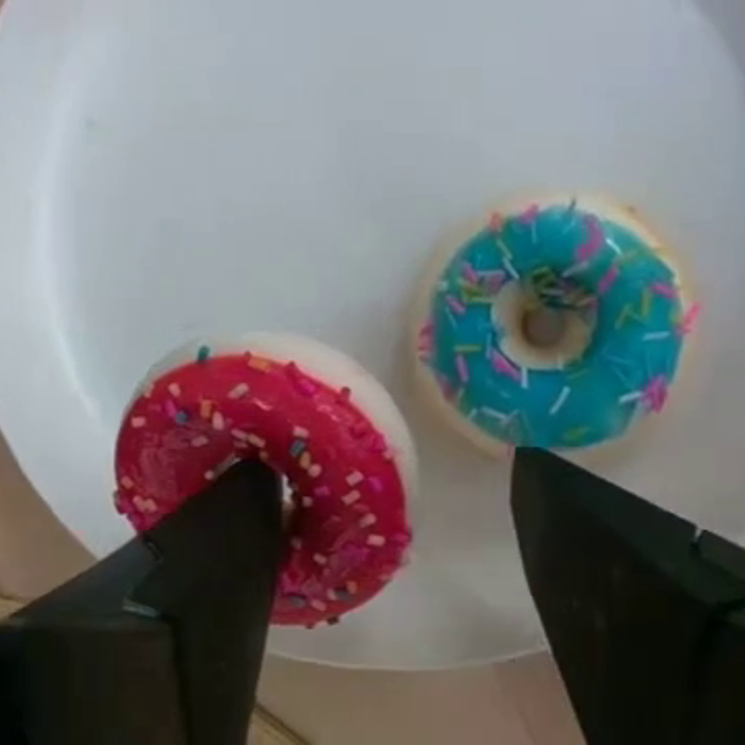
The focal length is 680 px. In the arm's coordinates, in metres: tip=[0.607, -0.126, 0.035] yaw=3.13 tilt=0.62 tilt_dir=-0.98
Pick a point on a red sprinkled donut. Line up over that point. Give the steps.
Red sprinkled donut: pixel (346, 468)
Going straight down, the gripper lands at: (410, 483)
Error right in the image ~ -0.004 m
Error up in the image ~ 0.002 m
Image right, in the arm's axes = (cos(yaw), sin(yaw)) = (cos(3.13), sin(3.13)) = (-1.000, 0.012)
Image up, in the arm's axes = (-sin(yaw), cos(yaw)) = (-0.012, -1.000)
Move = error right * image right + error up * image up = -0.004 * (-1.000, 0.012) + 0.002 * (-0.012, -1.000) = (0.004, -0.002) m
Target = tip + move = (0.607, -0.126) + (0.004, -0.002) = (0.611, -0.128) m
Distance to move = sqrt(0.004**2 + (-0.002)**2) = 0.004 m
Lined up before the move (within 0.02 m)? 0.004 < 0.02, so yes
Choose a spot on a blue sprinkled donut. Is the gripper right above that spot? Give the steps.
Blue sprinkled donut: pixel (555, 319)
Going straight down, the gripper lands at: (410, 483)
Error right in the image ~ 0.022 m
Error up in the image ~ 0.028 m
Image right, in the arm's axes = (cos(yaw), sin(yaw)) = (cos(3.13), sin(3.13)) = (-1.000, 0.012)
Image up, in the arm's axes = (-sin(yaw), cos(yaw)) = (-0.012, -1.000)
Move = error right * image right + error up * image up = 0.022 * (-1.000, 0.012) + 0.028 * (-0.012, -1.000) = (-0.022, -0.028) m
Target = tip + move = (0.607, -0.126) + (-0.022, -0.028) = (0.585, -0.154) m
Distance to move = sqrt((-0.022)**2 + (-0.028)**2) = 0.036 m
Lined up (within 0.02 m)? 0.036 >= 0.02, so no
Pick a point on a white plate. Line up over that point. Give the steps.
White plate: pixel (309, 145)
Going straight down, the gripper lands at: (410, 483)
Error right in the image ~ -0.031 m
Error up in the image ~ 0.075 m
Image right, in the arm's axes = (cos(yaw), sin(yaw)) = (cos(3.13), sin(3.13)) = (-1.000, 0.012)
Image up, in the arm's axes = (-sin(yaw), cos(yaw)) = (-0.012, -1.000)
Move = error right * image right + error up * image up = -0.031 * (-1.000, 0.012) + 0.075 * (-0.012, -1.000) = (0.030, -0.075) m
Target = tip + move = (0.607, -0.126) + (0.030, -0.075) = (0.637, -0.201) m
Distance to move = sqrt(0.030**2 + (-0.075)**2) = 0.081 m
Lined up before the move (within 0.02 m)? 0.081 >= 0.02, so no
